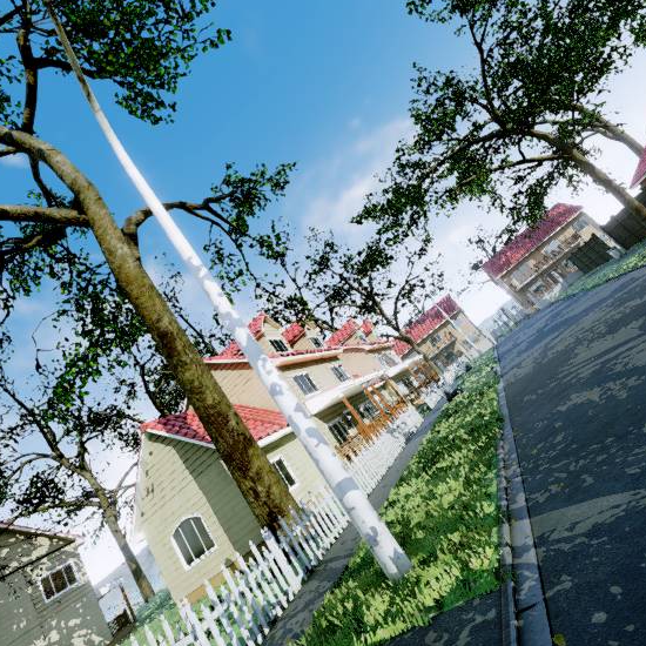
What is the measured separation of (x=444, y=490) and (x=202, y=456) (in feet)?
35.3

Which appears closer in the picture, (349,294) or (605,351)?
(605,351)

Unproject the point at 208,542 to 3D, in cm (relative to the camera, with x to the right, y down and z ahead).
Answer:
(-435, 823, 1423)

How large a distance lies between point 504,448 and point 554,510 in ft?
9.90

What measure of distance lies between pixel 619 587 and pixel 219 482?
13635 mm

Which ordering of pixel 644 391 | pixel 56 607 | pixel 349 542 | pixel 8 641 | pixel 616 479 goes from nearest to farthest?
pixel 616 479 < pixel 644 391 < pixel 349 542 < pixel 8 641 < pixel 56 607

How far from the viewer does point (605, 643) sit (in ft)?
7.00

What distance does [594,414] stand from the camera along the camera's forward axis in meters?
5.12

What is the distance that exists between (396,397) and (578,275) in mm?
27256

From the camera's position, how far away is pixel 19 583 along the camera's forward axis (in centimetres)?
2042

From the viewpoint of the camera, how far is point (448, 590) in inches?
140

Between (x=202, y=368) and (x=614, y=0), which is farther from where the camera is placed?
(x=614, y=0)

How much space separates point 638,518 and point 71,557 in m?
29.9

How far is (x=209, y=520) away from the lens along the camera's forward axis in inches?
557

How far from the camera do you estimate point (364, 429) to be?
17.1 metres

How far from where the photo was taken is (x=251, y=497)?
969cm

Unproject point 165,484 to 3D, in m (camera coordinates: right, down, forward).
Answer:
(-6.42, 6.52, 15.11)

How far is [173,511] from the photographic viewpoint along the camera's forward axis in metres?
14.9

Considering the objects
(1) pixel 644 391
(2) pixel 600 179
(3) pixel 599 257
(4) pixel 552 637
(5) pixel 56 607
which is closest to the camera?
(4) pixel 552 637

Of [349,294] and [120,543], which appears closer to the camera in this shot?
[120,543]

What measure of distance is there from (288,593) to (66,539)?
81.5ft

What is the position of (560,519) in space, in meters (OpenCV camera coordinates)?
(2.07, 1.72, 3.47)

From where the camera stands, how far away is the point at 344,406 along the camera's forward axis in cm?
2147
